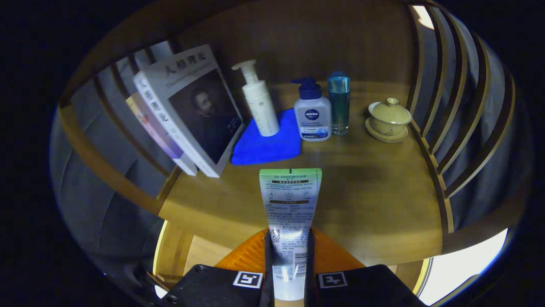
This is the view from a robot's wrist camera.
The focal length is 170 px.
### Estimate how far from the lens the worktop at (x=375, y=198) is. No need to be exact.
I'd say 0.20 meters.

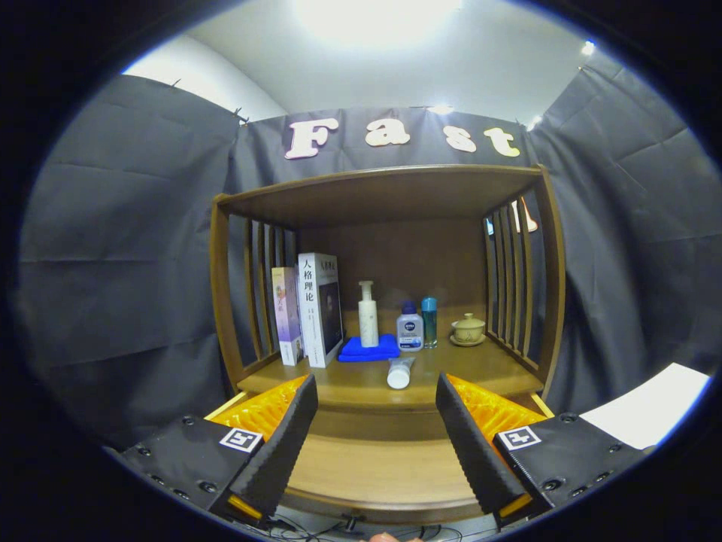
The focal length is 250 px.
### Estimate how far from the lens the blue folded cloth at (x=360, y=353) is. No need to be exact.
I'd say 0.51 meters.

